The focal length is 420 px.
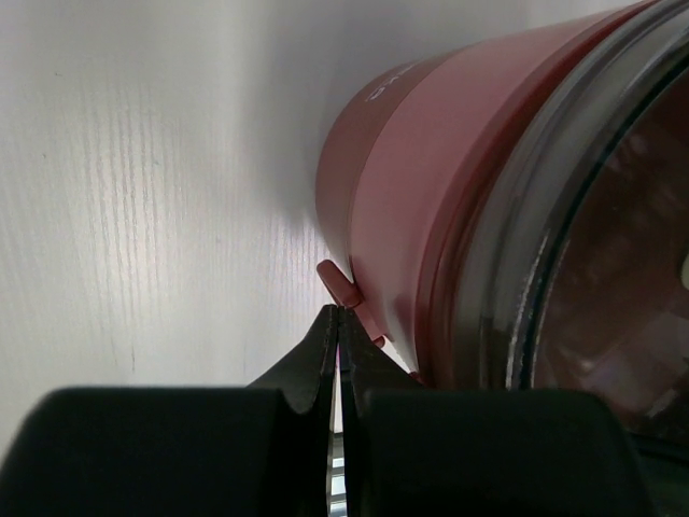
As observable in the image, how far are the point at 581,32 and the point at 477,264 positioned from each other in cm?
5.8

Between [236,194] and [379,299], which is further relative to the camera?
[236,194]

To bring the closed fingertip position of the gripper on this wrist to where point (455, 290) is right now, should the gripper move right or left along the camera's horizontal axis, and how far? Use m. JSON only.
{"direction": "right", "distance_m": 0.028}

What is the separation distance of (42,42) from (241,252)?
138 mm

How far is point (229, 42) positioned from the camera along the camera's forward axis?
0.21 metres

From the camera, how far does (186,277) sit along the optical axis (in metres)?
0.25

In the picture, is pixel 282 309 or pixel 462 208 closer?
pixel 462 208

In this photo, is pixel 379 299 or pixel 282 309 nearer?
pixel 379 299

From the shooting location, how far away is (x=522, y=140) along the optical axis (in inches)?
3.48

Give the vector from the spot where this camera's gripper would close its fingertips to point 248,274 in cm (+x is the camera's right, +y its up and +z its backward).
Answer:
(-5.9, 1.2, -11.1)

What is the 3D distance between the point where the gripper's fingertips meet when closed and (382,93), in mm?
104

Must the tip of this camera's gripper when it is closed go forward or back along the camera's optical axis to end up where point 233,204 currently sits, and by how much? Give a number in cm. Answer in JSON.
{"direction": "forward", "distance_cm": 9.4}

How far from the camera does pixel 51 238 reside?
22.3cm

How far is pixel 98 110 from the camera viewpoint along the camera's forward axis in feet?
0.69

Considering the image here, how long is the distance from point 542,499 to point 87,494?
0.03m

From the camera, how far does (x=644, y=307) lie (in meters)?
0.13

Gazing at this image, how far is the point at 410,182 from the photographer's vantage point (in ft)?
0.40

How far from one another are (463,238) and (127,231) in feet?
0.66

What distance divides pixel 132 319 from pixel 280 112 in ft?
0.49

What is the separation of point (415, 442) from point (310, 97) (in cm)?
23.0

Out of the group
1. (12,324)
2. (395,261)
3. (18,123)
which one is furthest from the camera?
(12,324)

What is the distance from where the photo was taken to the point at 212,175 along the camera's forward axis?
0.23m

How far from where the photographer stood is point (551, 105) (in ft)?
0.28

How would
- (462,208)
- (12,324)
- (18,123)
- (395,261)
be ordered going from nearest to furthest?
(462,208), (395,261), (18,123), (12,324)

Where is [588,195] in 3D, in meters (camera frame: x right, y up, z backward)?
(0.047, 0.013, -0.080)

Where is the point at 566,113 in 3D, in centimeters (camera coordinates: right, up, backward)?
(4.4, 3.0, -8.3)

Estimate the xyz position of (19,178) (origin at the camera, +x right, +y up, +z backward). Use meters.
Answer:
(-0.165, 0.043, -0.210)
